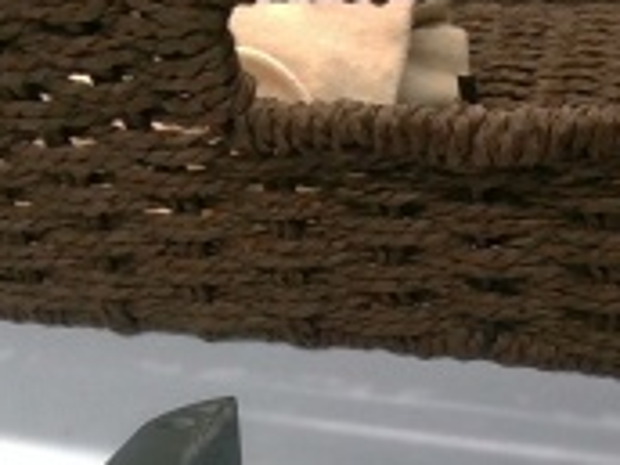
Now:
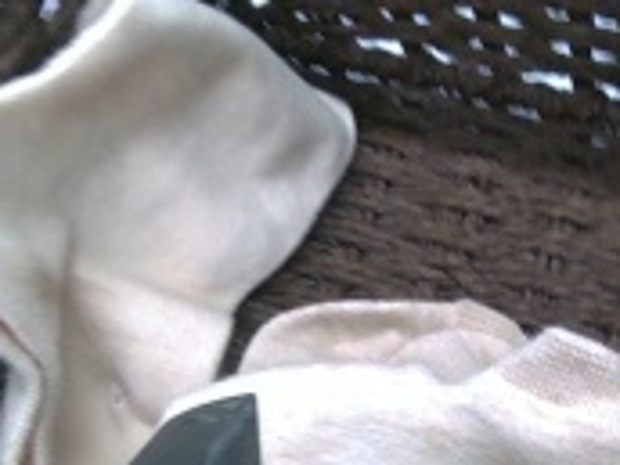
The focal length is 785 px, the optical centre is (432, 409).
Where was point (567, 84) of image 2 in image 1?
out of view
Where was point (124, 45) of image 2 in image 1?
out of view
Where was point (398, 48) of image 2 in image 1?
out of view
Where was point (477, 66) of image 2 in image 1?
out of view
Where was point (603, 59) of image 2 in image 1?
out of view
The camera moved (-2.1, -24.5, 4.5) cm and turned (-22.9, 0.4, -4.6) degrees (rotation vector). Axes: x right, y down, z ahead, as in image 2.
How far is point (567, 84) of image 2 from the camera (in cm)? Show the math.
Same point in image 1: out of view, so can't triangulate
Depth: about 21.2 cm
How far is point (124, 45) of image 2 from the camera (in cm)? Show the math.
Same point in image 1: out of view, so can't triangulate
Depth: about 14.2 cm
